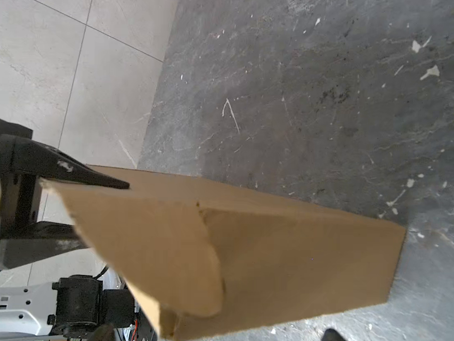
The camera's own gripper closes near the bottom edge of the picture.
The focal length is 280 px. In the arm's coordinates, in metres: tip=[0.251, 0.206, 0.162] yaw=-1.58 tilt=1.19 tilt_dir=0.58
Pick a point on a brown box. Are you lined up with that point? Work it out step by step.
Brown box: pixel (230, 259)
Spot straight below the gripper: (406, 325)
Gap right in the image: about 0.001 m
Gap up in the image: about 0.026 m
Image right, in the arm's axes = (cos(yaw), sin(yaw)) = (cos(-1.58), sin(-1.58)) = (-0.009, -1.000)
Image up, in the arm's axes = (-sin(yaw), cos(yaw)) = (1.000, -0.009)
Move = gap right * image right + gap up * image up = 0.001 * (-0.009, -1.000) + 0.026 * (1.000, -0.009) = (0.026, -0.001) m
Goal = tip + move = (0.251, 0.206) + (0.026, -0.001) = (0.277, 0.205) m
Distance to move = sqrt(0.026^2 + (-0.001)^2) = 0.026 m
Lined up (within 0.02 m)? 0.026 >= 0.02, so no
